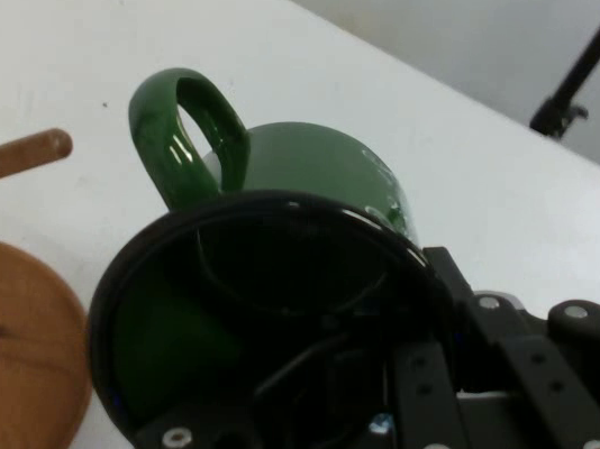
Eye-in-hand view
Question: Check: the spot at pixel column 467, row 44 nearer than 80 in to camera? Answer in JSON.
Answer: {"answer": true}

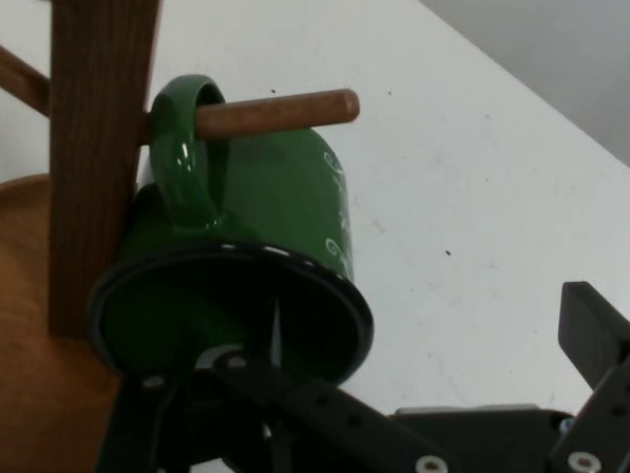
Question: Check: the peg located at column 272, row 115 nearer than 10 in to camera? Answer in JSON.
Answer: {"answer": true}

